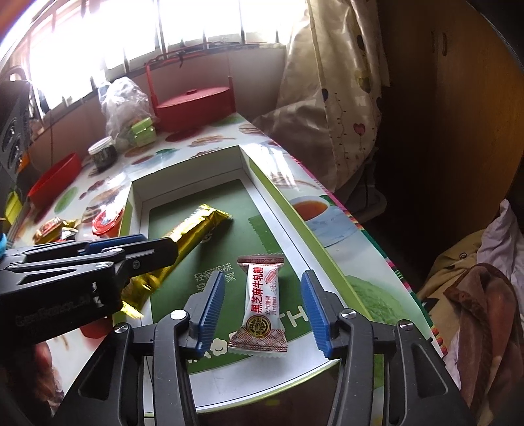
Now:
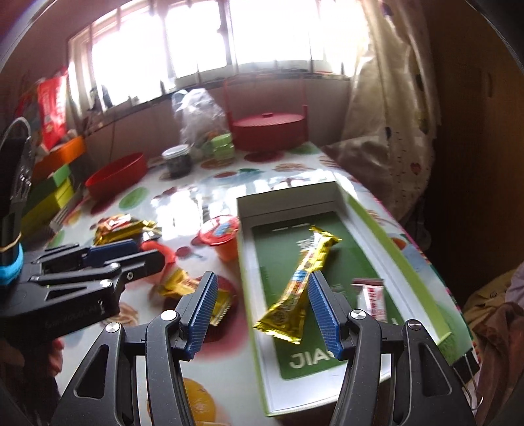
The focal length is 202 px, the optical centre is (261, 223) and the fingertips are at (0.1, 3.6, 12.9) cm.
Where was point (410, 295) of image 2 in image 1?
[323, 273]
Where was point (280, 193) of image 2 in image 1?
[176, 168]
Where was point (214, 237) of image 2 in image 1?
[102, 226]
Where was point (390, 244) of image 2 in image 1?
[290, 209]
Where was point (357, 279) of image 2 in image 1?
[244, 257]
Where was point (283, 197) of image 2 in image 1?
[181, 172]
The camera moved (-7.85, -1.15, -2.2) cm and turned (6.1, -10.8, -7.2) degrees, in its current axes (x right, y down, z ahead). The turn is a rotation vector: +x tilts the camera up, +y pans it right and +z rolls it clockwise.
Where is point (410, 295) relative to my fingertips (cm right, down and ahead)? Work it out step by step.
Same point in image 1: (323, 273)
Lens distortion: too large to triangulate
Depth ≈ 14.6 cm
Right of the camera ≈ 14.4 cm
Down from the camera ≈ 6.9 cm
Offset = (right, down, depth) - fingertips = (14.4, 6.9, 14.6) - (0.1, 3.6, 12.9) = (14.3, 3.3, 1.7) cm
Would closing now pinch that exact spot? no
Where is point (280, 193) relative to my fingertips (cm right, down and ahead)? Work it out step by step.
Same point in image 1: (176, 168)
Lens distortion: too large to triangulate
Depth ≈ 27.2 cm
Right of the camera = (x - centre x) * depth / focal length = (280 - 261) * 27.2 / 202 = 2.6 cm
Down from the camera = (y - centre y) * depth / focal length = (193 - 223) * 27.2 / 202 = -4.0 cm
Offset = (right, down, depth) - fingertips = (2.6, -4.0, 27.2) - (0.1, 3.6, 12.9) = (2.5, -7.6, 14.3) cm
Would closing now pinch that exact spot? no
